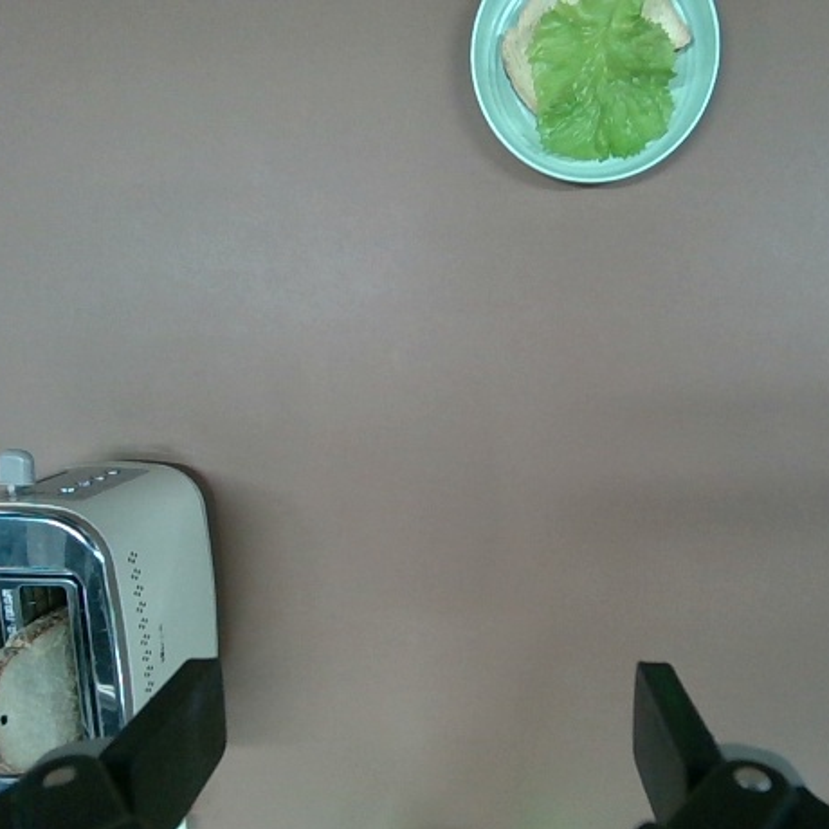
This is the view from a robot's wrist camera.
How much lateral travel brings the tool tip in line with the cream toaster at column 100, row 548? For the cream toaster at column 100, row 548: 26 cm left.
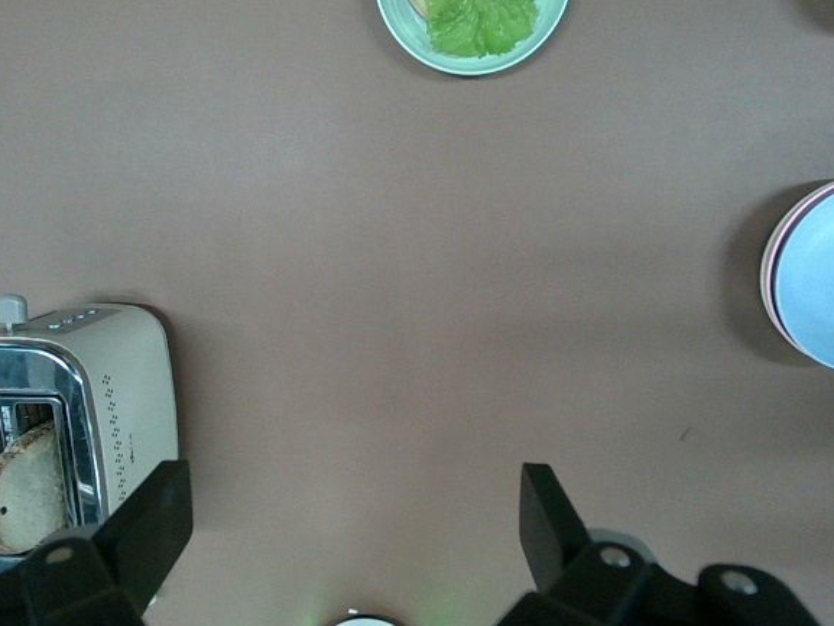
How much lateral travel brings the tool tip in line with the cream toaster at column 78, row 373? For the cream toaster at column 78, row 373: 27 cm left.
